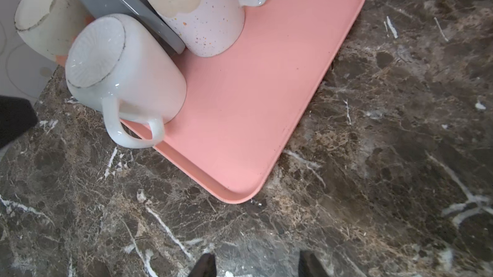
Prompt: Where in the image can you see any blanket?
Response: Not in the image

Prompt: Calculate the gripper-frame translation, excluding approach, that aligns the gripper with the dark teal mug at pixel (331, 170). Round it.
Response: Can't see any dark teal mug

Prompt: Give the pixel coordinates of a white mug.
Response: (124, 66)

